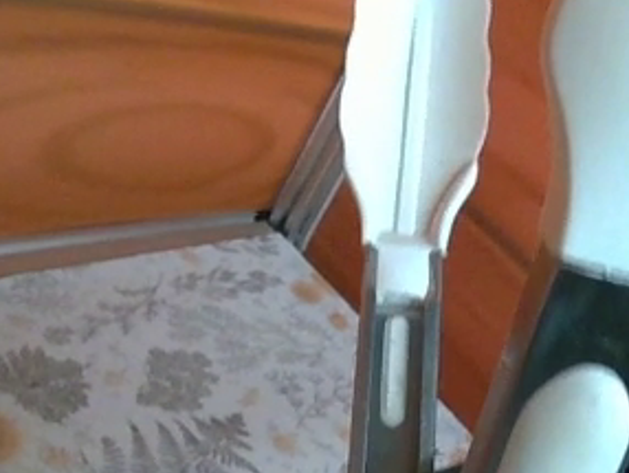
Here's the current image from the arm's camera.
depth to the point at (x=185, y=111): 709 mm
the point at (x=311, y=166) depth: 837 mm
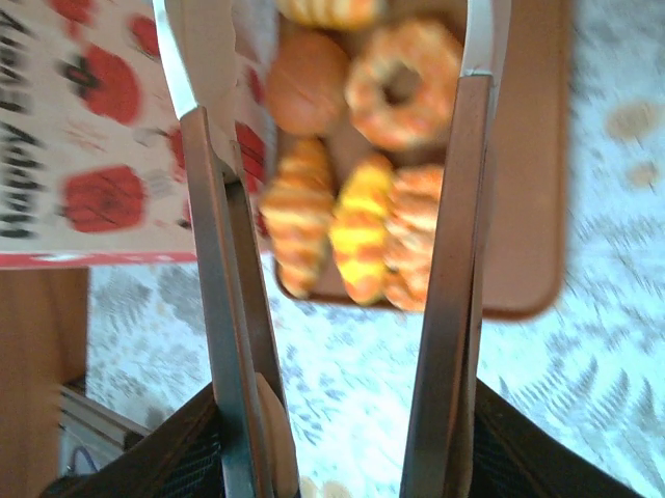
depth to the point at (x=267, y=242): 419 mm
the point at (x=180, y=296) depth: 534 mm
